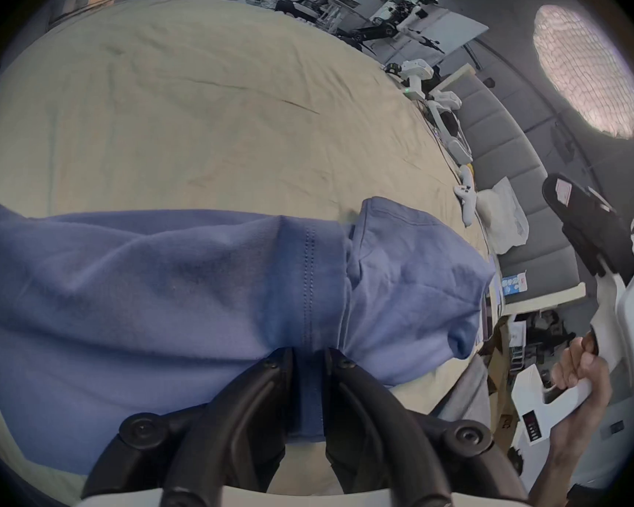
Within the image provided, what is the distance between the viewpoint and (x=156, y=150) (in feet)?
0.340

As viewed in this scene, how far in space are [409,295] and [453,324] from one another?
7.4cm

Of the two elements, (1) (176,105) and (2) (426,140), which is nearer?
(1) (176,105)

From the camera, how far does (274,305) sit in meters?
0.106

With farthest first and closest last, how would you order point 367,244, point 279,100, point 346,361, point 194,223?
point 279,100 → point 367,244 → point 194,223 → point 346,361

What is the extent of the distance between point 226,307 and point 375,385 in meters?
0.081

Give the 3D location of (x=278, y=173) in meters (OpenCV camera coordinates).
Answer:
(-0.029, -0.062, 0.154)

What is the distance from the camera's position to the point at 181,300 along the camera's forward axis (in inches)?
3.52

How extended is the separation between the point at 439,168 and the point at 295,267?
1.699 ft

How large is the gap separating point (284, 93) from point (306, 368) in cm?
26.8

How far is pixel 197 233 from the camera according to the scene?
9.6 centimetres

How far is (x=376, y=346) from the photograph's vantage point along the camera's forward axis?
139 millimetres

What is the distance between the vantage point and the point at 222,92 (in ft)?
0.489

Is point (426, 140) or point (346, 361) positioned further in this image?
point (426, 140)

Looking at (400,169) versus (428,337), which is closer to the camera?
(428,337)

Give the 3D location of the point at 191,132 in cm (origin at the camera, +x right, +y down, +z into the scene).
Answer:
(-9.3, -9.3, 12.2)

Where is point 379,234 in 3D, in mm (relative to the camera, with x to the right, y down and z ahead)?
(51, -16, 163)

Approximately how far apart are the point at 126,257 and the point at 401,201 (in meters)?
0.280

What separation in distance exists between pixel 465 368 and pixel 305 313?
339 mm

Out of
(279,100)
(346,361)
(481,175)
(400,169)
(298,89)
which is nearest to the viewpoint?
(346,361)

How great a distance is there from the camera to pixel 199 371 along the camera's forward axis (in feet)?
0.279

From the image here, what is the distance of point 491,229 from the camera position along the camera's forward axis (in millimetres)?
578

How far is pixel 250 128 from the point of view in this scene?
15.4 cm
